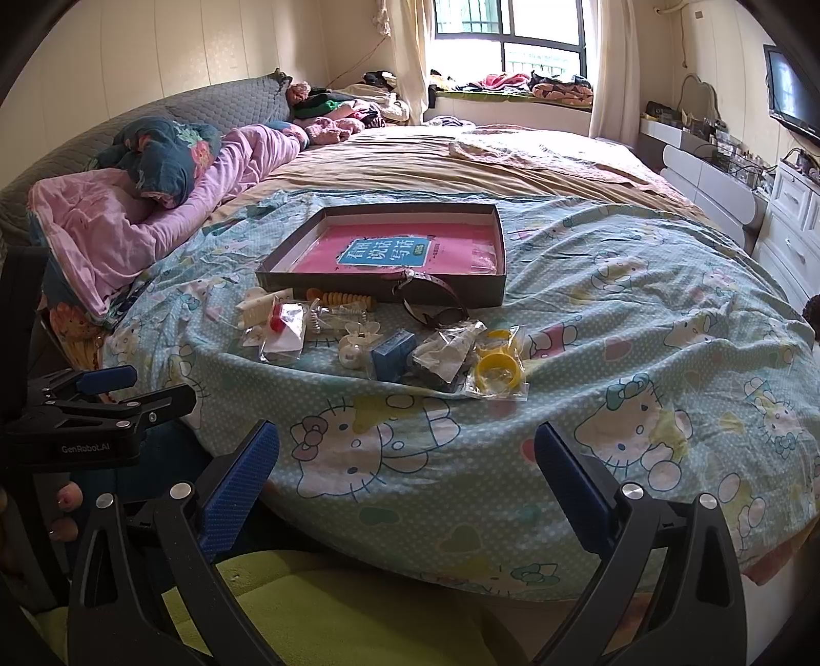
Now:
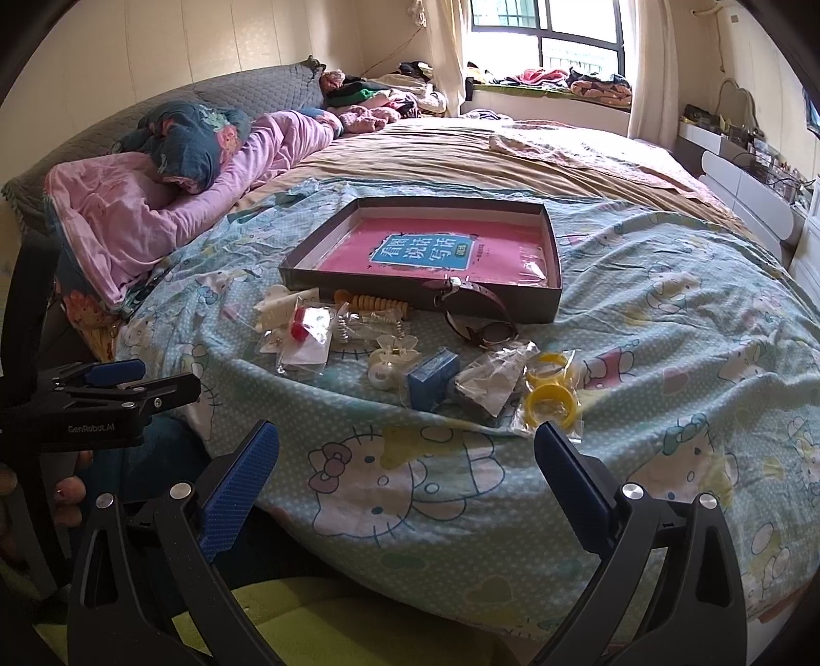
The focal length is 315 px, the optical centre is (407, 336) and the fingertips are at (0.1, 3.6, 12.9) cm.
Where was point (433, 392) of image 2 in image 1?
[395, 366]
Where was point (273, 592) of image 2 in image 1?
[263, 562]
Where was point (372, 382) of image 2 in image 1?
[342, 363]
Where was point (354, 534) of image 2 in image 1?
[333, 493]
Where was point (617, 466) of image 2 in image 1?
[561, 418]
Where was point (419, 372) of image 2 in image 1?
[381, 348]
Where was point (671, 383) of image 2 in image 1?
[613, 350]
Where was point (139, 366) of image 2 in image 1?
[129, 371]
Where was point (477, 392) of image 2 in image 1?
[431, 362]
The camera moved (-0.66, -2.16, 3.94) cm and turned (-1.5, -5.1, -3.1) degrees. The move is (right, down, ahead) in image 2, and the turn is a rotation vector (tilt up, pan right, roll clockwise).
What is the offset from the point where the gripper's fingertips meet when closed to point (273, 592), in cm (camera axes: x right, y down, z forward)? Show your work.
Match in image 1: (263, 562)
Lens distortion: too large to triangulate
Depth: about 15.8 cm
Right of the camera: about -9.8 cm
Down from the camera: about 18.8 cm
From the fingertips = (right, down, depth) - fingertips = (-9.8, 18.8, 15.8) - (0.1, 3.6, 12.9) = (-9.9, 15.2, 2.9) cm
Would closing now pinch that exact spot? no
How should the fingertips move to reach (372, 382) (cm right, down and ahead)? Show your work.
Match in image 1: (342, 363)
Lens distortion: small
Corrected for the turn = (342, 363) rotated by (1.5, 5.1, 3.1) degrees = (370, 352)
Disparity in y = 352 - 382 = -30 px
Pixels from centre = 352 - 336 = 16 px
Depth = (focal length * move down - pixels from centre * move ahead) / disparity = (315 * (-2.16) - 16 * 3.94) / (-30) = (-680.4 - 63.04) / (-30) = -743.44 / (-30) = 24.8 cm
Right of the camera = (x - centre x) * depth / focal length = (372 - 407) * 24.8 / 315 = -2.8 cm
Down from the camera = (y - centre y) * depth / focal length = (382 - 336) * 24.8 / 315 = 3.6 cm
From the fingertips = (right, down, depth) - fingertips = (-2.8, 3.6, 24.8) - (0.1, 3.6, 12.9) = (-2.9, 0.0, 11.9) cm
Would closing now pinch that exact spot? no
